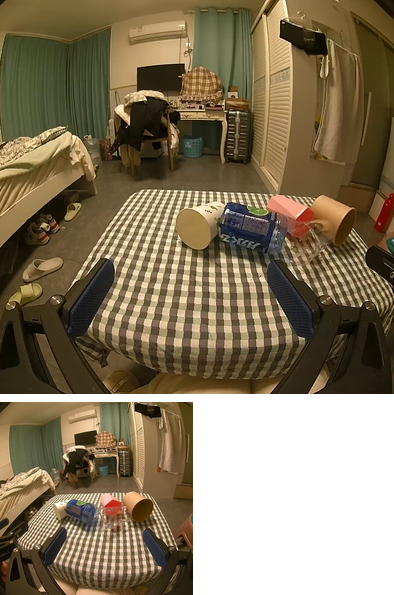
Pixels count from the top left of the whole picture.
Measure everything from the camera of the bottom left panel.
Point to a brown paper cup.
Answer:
[138, 506]

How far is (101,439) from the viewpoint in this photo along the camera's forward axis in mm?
2228

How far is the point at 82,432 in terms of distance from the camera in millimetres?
2336

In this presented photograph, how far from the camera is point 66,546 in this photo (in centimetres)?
23.1

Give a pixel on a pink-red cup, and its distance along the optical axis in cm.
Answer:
[110,501], 29.8 cm

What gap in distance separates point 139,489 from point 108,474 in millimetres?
1317

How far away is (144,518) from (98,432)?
2.862 m

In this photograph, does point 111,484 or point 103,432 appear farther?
point 103,432

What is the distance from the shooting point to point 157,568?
128 millimetres

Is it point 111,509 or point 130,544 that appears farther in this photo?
point 111,509

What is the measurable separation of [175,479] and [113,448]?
1.834 m

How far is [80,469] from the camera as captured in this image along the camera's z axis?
76.27 inches

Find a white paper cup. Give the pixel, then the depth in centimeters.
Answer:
(60, 509), 31.1 centimeters

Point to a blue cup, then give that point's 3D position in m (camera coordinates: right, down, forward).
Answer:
[81, 511], at (-0.046, 0.039, 0.277)

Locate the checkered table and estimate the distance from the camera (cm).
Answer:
[105, 550], 20.7 cm

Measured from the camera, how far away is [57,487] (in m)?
2.322

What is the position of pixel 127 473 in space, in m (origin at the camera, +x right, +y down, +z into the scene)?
(0.803, -0.669, 2.264)

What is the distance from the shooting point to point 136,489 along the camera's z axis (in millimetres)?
1619

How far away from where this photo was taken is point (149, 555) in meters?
0.164

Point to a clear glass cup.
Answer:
[114, 518]

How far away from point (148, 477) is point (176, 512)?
0.660m

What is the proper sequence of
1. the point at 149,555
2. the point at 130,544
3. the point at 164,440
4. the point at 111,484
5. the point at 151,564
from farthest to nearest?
the point at 111,484, the point at 164,440, the point at 130,544, the point at 149,555, the point at 151,564

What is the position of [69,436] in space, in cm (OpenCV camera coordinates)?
(-95.1, -208.1, 249.8)
